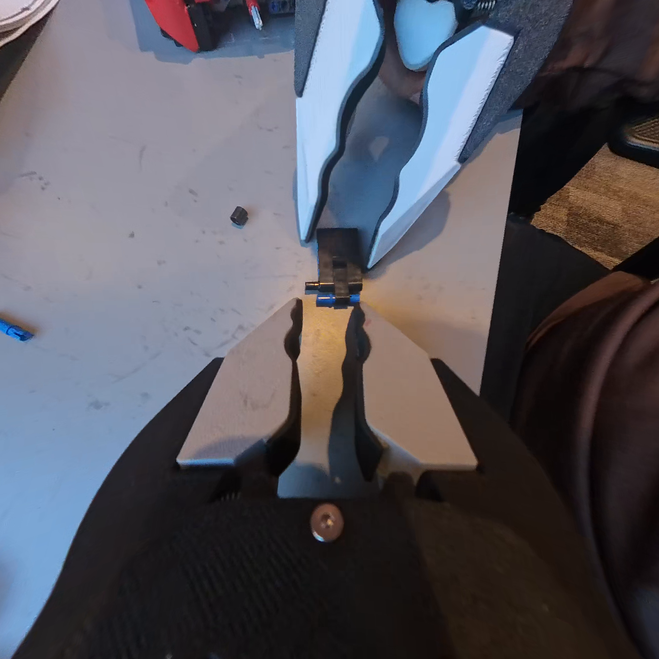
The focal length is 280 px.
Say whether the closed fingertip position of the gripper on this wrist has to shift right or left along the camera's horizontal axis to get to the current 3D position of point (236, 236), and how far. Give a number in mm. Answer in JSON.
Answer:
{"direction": "left", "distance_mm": 54}

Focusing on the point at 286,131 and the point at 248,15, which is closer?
the point at 286,131

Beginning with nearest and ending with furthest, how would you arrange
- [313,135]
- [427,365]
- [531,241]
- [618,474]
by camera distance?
1. [427,365]
2. [313,135]
3. [618,474]
4. [531,241]

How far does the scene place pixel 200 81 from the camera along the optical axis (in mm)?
188

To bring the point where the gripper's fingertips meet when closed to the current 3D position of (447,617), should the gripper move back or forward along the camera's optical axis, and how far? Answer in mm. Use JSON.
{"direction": "back", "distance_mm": 113}

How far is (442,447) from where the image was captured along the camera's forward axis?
0.219ft

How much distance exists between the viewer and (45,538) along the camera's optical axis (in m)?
0.121

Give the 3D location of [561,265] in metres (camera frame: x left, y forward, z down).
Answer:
(-0.227, 0.271, -0.063)

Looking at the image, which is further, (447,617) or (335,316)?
(335,316)

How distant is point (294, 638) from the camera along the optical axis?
0.038m

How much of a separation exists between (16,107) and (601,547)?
1.409ft

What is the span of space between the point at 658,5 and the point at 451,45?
15.2 centimetres

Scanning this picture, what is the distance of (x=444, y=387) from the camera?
0.272ft

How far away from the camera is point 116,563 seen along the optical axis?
4.8cm

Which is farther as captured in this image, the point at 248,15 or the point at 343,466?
the point at 248,15

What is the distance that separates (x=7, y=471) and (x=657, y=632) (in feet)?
1.013

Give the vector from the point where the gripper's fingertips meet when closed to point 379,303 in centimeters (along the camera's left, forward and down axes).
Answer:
(-2.9, 0.7, 0.0)

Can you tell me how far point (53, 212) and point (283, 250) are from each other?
13.2 cm

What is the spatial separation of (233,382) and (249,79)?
0.219 m

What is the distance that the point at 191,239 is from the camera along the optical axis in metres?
0.160

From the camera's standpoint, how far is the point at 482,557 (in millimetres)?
46

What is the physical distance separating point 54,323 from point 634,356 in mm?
333

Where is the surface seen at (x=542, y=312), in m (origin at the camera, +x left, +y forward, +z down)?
(-0.199, 0.258, -0.016)

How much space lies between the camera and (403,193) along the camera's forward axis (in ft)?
0.430

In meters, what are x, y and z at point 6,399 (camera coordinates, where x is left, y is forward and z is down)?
(0.155, 0.133, 0.034)

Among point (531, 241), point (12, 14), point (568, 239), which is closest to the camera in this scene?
point (12, 14)

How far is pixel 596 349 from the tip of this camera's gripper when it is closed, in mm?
189
